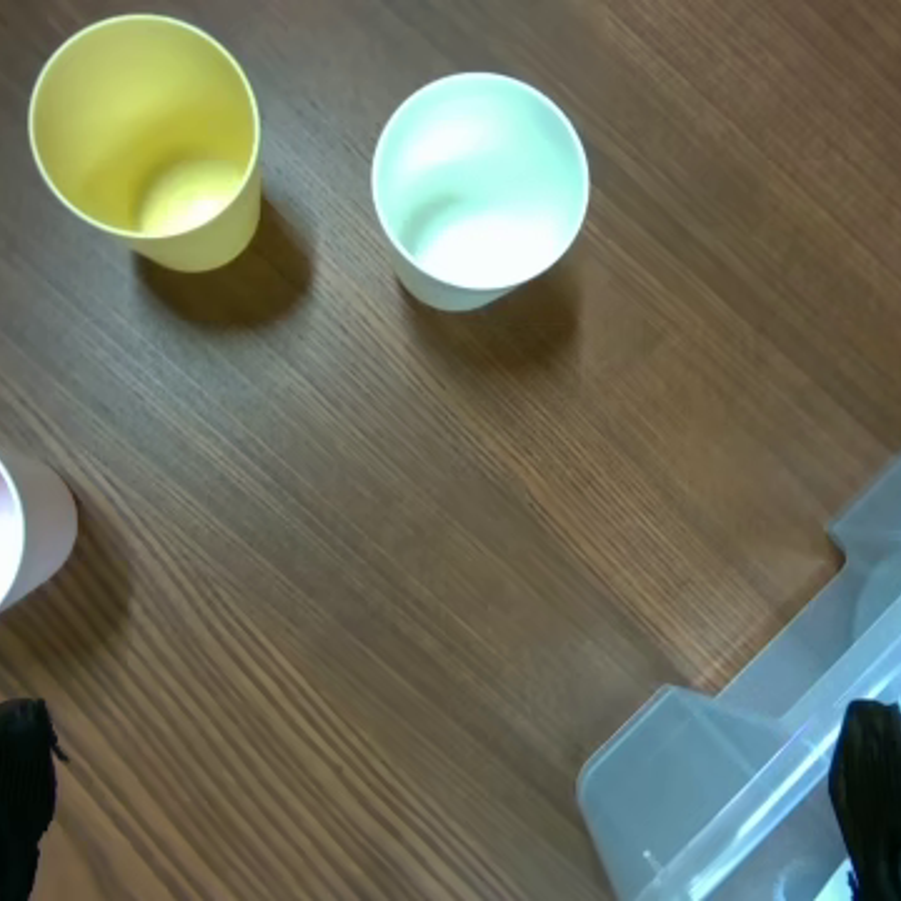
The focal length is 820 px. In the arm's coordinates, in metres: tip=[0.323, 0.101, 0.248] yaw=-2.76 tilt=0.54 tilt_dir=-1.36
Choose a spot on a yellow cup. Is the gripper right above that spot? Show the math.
Yellow cup: pixel (143, 111)
Spot straight below the gripper: (383, 572)
Error right in the picture: about -0.097 m
Error up in the picture: about 0.181 m
Picture right, in the arm's axes = (cos(yaw), sin(yaw)) = (cos(-2.76), sin(-2.76)) = (-0.928, -0.372)
Picture up, in the arm's axes = (-sin(yaw), cos(yaw)) = (0.372, -0.928)
Move = error right * picture right + error up * picture up = -0.097 * (-0.928, -0.372) + 0.181 * (0.372, -0.928) = (0.157, -0.132) m
Target = tip + move = (0.323, 0.101) + (0.157, -0.132) = (0.480, -0.031) m
Length of the move = sqrt(0.157^2 + (-0.132)^2) = 0.205 m
Lined up (within 0.02 m)? 0.205 >= 0.02, so no
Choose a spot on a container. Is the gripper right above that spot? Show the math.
Container: pixel (724, 812)
Spot straight below the gripper: (383, 572)
Error right in the picture: about 0.095 m
Error up in the picture: about -0.059 m
Picture right, in the arm's axes = (cos(yaw), sin(yaw)) = (cos(-2.76), sin(-2.76)) = (-0.928, -0.372)
Picture up, in the arm's axes = (-sin(yaw), cos(yaw)) = (0.372, -0.928)
Move = error right * picture right + error up * picture up = 0.095 * (-0.928, -0.372) + (-0.059) * (0.372, -0.928) = (-0.110, 0.019) m
Target = tip + move = (0.323, 0.101) + (-0.110, 0.019) = (0.213, 0.120) m
Length of the move = sqrt((-0.110)^2 + 0.019^2) = 0.112 m
Lined up (within 0.02 m)? 0.112 >= 0.02, so no
